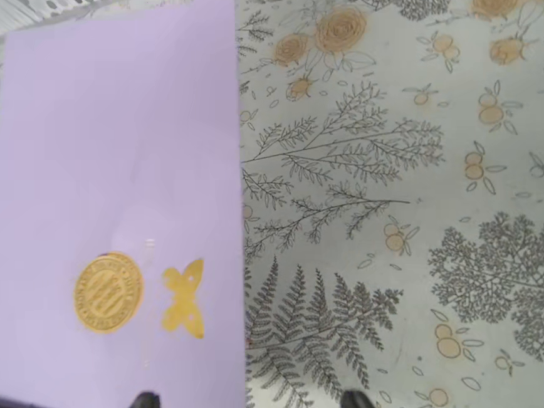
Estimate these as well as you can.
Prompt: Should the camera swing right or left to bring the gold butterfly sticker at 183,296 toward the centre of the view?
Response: Left.

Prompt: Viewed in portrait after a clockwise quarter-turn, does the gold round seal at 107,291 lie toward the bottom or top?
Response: Top.

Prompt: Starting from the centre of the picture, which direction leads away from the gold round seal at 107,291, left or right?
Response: Right.

